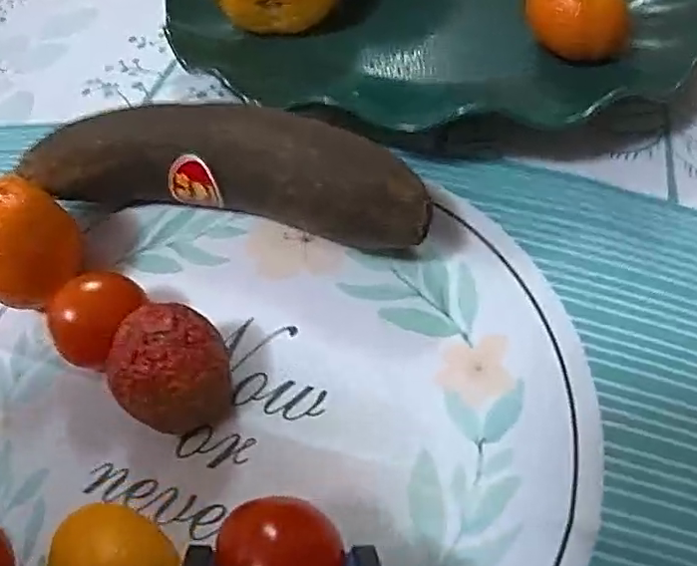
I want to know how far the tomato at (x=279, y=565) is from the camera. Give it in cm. Around 10.1 centimeters.
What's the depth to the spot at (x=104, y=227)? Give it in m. The camera is 0.205 meters from the spot at (x=104, y=227).
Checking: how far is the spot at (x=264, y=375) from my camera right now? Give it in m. Approximately 0.162 meters.
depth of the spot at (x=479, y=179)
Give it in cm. Around 19.3 centimeters.
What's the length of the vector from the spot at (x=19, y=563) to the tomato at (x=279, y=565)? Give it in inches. Estimated: 3.5 inches.
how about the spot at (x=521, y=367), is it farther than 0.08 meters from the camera Yes
